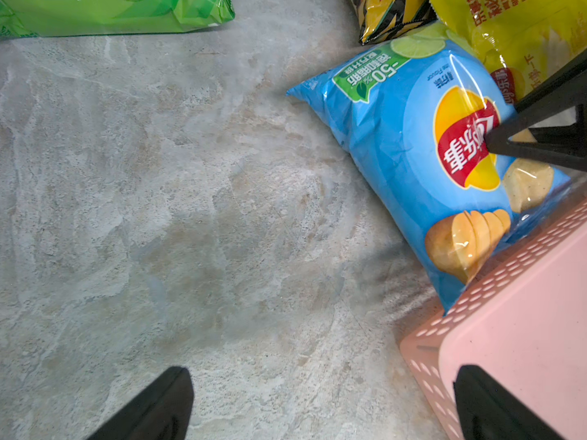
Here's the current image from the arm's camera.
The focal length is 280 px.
Find the distance between the light green bag at pixel (1,4) and the camera. Use a full sentence.
Answer: Relative to the camera, the light green bag at pixel (1,4) sits at a depth of 211 millimeters.
How far must the end effector move forward until its tips are level with the yellow bag at pixel (526,19)? Use a full sentence.
Answer: For the fingertips to be even with the yellow bag at pixel (526,19), the arm must advance 248 millimeters.
How far across, left or right, is the light green bag at pixel (1,4) from the jaws? Use a full sentence.
Answer: The off-center distance of the light green bag at pixel (1,4) from the gripper centerline is 245 millimeters left.
